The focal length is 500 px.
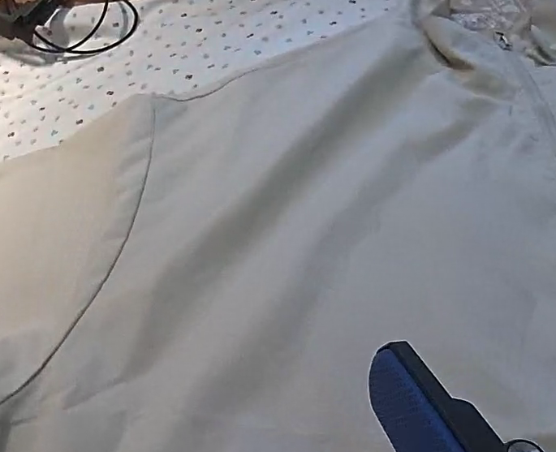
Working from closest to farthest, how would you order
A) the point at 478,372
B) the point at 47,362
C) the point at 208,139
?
the point at 478,372, the point at 47,362, the point at 208,139

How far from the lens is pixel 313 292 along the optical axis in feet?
0.849

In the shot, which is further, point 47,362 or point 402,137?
point 402,137

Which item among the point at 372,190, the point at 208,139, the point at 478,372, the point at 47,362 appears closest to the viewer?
the point at 478,372

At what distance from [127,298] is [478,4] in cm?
40.1

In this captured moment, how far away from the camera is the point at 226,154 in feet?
1.114

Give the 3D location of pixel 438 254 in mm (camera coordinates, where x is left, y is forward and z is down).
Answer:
(-88, 261, 15)

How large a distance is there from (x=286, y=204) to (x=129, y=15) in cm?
36.8

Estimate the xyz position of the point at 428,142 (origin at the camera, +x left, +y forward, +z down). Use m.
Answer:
(-0.101, 0.315, -0.053)

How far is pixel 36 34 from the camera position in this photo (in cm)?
49.9

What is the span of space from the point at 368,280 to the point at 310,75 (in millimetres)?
188

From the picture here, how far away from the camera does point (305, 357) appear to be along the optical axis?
235 millimetres

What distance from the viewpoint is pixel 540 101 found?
32.6cm

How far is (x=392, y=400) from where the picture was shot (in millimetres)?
107

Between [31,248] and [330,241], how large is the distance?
0.212m

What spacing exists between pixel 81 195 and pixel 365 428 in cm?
26.3

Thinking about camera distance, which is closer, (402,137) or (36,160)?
(402,137)

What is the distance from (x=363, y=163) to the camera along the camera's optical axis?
31.2 cm

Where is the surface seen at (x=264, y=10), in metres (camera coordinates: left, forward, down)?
(0.007, 0.487, -0.222)

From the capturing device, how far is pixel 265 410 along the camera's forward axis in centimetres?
22.0

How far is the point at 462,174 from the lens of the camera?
295mm

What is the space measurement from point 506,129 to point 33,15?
49.9 centimetres

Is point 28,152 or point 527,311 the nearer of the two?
point 527,311
